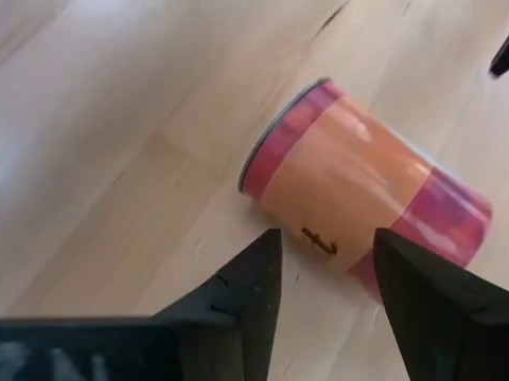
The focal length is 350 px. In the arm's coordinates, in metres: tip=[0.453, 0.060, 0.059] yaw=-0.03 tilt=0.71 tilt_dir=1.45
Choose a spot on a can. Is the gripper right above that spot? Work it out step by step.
Can: pixel (369, 196)
Going straight down, the gripper lands at: (309, 274)
Offset right in the image ≈ 0.014 m
Offset up in the image ≈ 0.019 m
Image right, in the arm's axes = (cos(yaw), sin(yaw)) = (cos(-0.03), sin(-0.03)) = (1.000, -0.030)
Image up, in the arm's axes = (-sin(yaw), cos(yaw)) = (0.030, 1.000)
Move = offset right · image right + offset up · image up = 0.014 · (1.000, -0.030) + 0.019 · (0.030, 1.000) = (0.015, 0.019) m
New position = tip + move = (0.453, 0.060) + (0.015, 0.019) = (0.468, 0.079) m
Distance to move = √(0.015² + 0.019²) = 0.024 m
Lined up (within 0.02 m)? 0.024 ≥ 0.02, so no
